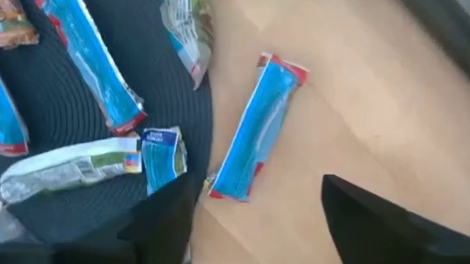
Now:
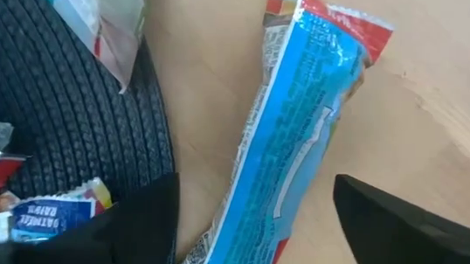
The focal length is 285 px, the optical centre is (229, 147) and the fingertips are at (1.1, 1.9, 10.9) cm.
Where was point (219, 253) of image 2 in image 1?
[229, 161]
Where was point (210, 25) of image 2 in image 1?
[235, 65]
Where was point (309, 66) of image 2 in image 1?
[272, 82]
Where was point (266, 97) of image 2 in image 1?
[254, 92]
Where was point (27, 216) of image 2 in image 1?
[149, 136]
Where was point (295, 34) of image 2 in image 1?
[267, 69]
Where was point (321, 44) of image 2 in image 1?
[277, 74]
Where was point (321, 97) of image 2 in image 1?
[277, 94]
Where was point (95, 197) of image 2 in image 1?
[177, 132]
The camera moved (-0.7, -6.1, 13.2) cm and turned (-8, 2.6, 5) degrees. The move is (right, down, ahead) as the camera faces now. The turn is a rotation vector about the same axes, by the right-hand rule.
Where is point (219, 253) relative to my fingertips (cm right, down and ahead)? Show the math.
In image 1: (229, 161)
Lens distortion: small
With the camera's turn undone = (229, 161) rotated by (8, -2.6, -5) degrees = (216, 122)
Shift in y = 122 − 253 = -131 px
Pixels from centre = 122 − 147 = -25 px
Depth = (focal length × move down − pixels from centre × move ahead) / shift = (285 × (-6.1) − (-25) × 13.2) / (-131) = (-1738.5 − (-330)) / (-131) = -1408.5 / (-131) = 10.8 cm
Right of the camera = (x − centre x) × depth / focal length = (219 − 229) × 10.8 / 285 = -0.4 cm
Down from the camera = (y − centre y) × depth / focal length = (253 − 147) × 10.8 / 285 = 4.0 cm
Offset = (right, down, depth) − fingertips = (-0.4, 4.0, 10.8) − (1.1, 1.9, 10.9) = (-1.5, 2.1, -0.1) cm
Between the fingers? no
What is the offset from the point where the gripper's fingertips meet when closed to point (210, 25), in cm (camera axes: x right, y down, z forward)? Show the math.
In image 1: (235, 65)
Lens distortion: small
With the camera's turn undone = (235, 65) rotated by (8, -2.6, -5) degrees = (213, 20)
Shift in y = 20 − 25 = -5 px, too small to triangulate
Depth ≈ 11.3 cm
Right of the camera = (x − centre x) × depth / focal length = (210 − 229) × 11.3 / 285 = -0.8 cm
Down from the camera = (y − centre y) × depth / focal length = (25 − 147) × 11.3 / 285 = -4.8 cm
Offset = (right, down, depth) − fingertips = (-0.8, -4.8, 11.3) − (1.1, 1.9, 10.9) = (-1.9, -6.7, 0.4) cm
Between the fingers? no
